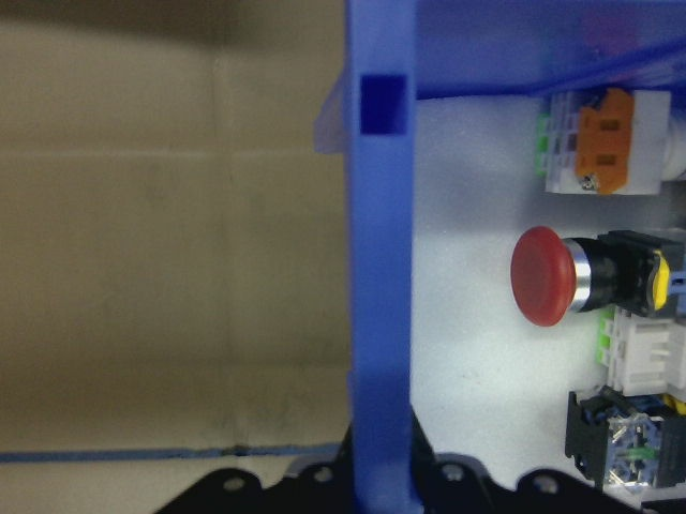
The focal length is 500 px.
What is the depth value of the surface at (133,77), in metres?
approximately 0.310m

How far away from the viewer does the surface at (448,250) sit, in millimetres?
approximately 274mm

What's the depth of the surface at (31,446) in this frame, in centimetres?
approximately 36.7cm

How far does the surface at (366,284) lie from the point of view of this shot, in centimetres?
approximately 9.8cm

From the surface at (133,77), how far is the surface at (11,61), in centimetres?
approximately 7.5cm

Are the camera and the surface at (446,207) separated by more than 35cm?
no

